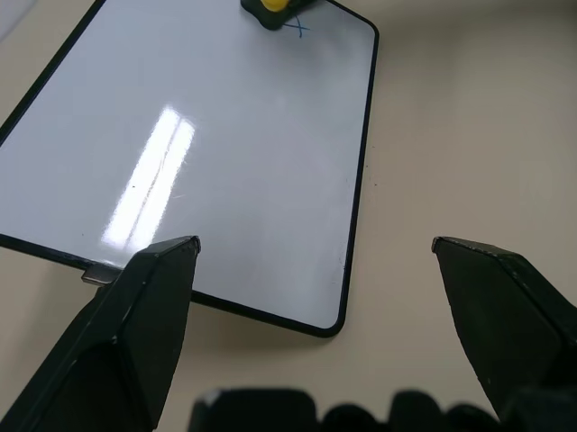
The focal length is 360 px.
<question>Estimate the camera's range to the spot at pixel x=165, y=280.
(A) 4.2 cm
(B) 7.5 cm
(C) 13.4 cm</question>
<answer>B</answer>
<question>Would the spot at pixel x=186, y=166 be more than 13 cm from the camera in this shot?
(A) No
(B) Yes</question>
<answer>B</answer>
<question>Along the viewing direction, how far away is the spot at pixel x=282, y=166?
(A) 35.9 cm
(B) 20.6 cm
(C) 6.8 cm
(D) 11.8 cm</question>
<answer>B</answer>
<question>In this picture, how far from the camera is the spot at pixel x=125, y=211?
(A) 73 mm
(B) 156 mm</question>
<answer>B</answer>
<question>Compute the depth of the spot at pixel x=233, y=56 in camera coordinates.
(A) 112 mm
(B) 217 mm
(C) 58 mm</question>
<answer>B</answer>
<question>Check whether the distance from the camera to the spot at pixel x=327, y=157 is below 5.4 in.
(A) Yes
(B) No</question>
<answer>B</answer>
